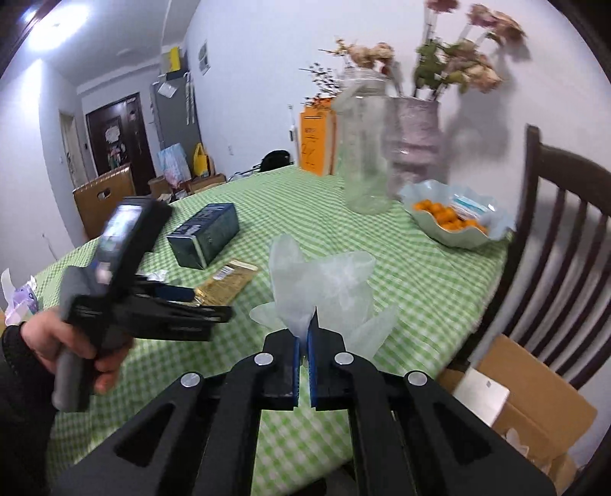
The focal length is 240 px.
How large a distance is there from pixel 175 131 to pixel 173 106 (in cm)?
33.2

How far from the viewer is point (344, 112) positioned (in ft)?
1.19

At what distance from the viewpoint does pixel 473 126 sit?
374mm

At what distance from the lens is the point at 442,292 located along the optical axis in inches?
9.96

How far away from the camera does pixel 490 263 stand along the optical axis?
0.930ft

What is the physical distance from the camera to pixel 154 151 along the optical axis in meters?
3.42

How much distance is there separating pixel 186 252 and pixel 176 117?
2.85 meters

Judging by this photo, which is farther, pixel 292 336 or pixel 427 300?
pixel 427 300

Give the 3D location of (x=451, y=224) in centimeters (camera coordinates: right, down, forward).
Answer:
(24.3, -5.0, 33.4)

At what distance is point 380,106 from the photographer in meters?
0.34

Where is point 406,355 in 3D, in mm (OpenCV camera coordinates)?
(98, 98, 196)

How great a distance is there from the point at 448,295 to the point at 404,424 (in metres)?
0.24

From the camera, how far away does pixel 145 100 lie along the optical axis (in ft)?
9.36

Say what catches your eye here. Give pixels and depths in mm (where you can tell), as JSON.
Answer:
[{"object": "bright lamp", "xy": [50, 27]}, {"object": "green-checked table", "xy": [420, 275], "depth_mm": 284}]

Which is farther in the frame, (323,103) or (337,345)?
(323,103)

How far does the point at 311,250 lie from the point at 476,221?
285 millimetres

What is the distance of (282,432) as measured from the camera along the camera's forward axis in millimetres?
149

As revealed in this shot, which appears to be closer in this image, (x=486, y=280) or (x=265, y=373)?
(x=265, y=373)
